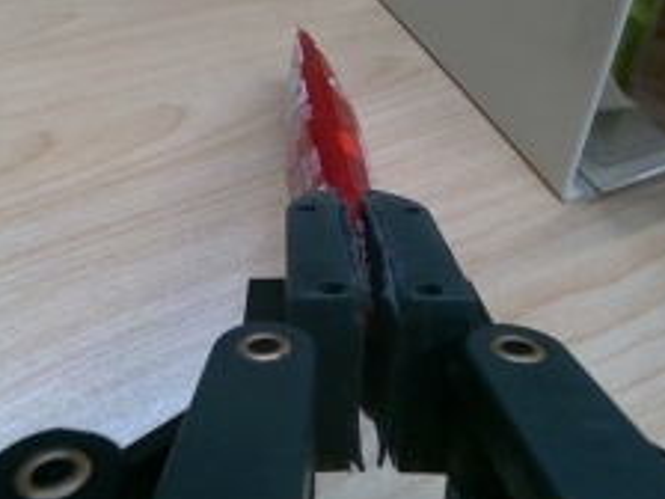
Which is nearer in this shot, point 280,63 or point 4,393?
point 4,393

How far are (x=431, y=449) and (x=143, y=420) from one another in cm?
8.2

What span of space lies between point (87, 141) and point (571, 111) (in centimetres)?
14.7

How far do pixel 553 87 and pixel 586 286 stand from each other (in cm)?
6.1

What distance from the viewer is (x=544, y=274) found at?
0.633 feet

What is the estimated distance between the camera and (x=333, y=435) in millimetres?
82

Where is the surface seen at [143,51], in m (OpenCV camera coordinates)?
(-0.067, -0.070, 0.221)

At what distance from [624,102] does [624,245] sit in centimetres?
4.4

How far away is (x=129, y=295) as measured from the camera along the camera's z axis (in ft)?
0.532

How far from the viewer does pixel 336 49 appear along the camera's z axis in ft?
0.797

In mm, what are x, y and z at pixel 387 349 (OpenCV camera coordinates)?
(7, 13, 85)

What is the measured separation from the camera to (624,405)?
0.171 meters

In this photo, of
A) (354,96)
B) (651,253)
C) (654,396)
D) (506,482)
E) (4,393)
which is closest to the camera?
(506,482)

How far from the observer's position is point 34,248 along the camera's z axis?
0.165 metres

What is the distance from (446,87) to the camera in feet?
0.784

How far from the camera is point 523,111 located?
0.702ft

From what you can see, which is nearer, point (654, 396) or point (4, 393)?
point (4, 393)

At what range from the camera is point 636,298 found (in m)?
0.193

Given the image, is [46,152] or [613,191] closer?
[46,152]

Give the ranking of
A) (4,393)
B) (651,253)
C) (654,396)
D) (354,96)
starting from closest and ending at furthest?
(4,393), (654,396), (651,253), (354,96)

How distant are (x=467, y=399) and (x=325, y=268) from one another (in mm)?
25

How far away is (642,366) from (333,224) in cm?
12.0

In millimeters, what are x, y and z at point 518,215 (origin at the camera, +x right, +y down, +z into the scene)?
(58, -11, 206)
